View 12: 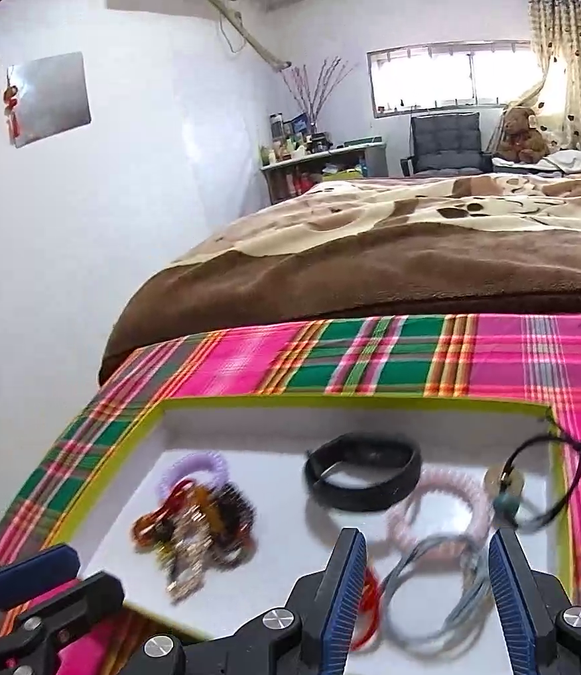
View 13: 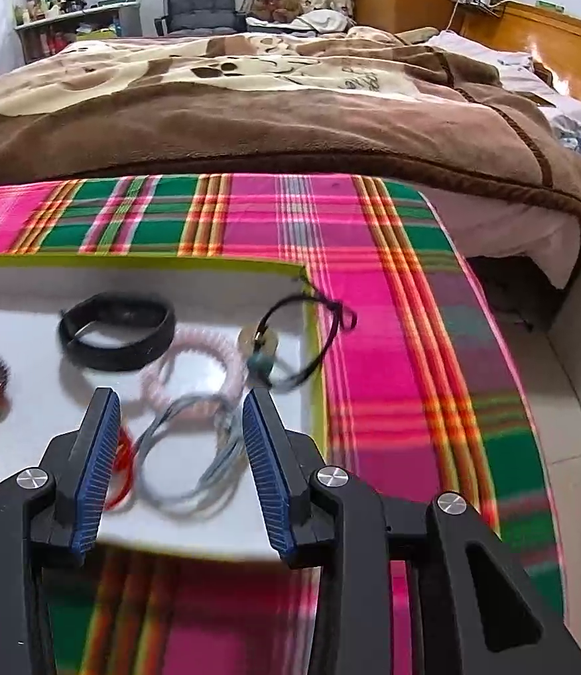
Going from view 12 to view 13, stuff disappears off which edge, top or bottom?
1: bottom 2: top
2
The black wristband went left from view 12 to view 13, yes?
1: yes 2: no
1
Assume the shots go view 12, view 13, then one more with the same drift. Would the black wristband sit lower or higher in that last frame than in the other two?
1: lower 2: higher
2
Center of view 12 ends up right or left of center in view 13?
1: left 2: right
1
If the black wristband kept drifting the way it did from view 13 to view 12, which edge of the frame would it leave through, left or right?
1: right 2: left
1
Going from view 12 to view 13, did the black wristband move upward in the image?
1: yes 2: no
1
